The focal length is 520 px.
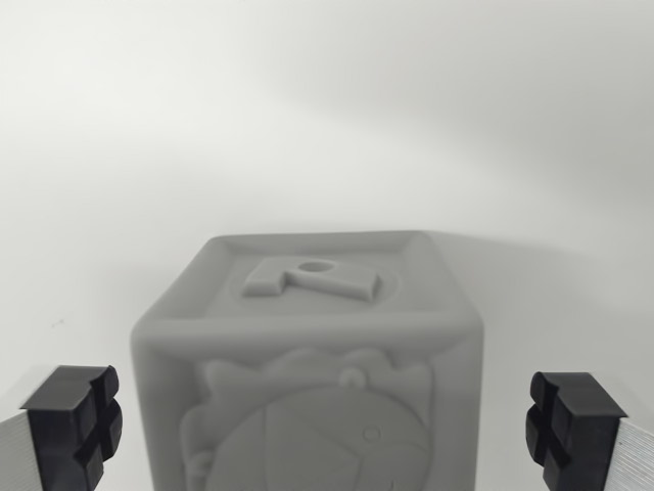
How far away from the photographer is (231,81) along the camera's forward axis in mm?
119

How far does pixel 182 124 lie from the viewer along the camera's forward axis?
122 mm

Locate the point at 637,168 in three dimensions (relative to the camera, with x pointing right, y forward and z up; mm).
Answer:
(72, 125, 19)

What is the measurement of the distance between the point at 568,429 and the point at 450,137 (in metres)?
0.067

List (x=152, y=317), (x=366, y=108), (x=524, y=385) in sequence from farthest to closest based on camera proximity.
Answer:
(x=524, y=385), (x=366, y=108), (x=152, y=317)

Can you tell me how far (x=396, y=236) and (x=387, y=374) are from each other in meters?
0.050

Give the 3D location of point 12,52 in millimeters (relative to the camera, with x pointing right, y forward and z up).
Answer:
(-73, 117, 44)

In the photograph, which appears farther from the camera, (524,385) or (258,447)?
(524,385)

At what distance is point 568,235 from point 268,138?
7.8cm

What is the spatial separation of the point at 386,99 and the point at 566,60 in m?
0.041

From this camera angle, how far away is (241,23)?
0.378ft

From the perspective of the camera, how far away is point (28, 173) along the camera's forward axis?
12.5 cm

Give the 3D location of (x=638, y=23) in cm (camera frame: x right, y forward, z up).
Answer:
(6.7, 11.6, 5.0)

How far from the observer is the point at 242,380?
0.085 metres

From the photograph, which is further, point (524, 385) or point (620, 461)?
point (524, 385)

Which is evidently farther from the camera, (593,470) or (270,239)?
(270,239)

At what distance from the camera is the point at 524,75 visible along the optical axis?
0.390 feet

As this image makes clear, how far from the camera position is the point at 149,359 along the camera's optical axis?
3.20 inches

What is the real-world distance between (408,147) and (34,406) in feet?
0.301

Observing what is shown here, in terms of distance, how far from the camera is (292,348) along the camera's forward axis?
84 millimetres

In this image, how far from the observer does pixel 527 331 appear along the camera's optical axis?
0.450 feet

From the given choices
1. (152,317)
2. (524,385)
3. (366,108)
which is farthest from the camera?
(524,385)

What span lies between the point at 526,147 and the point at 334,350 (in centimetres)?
7.3
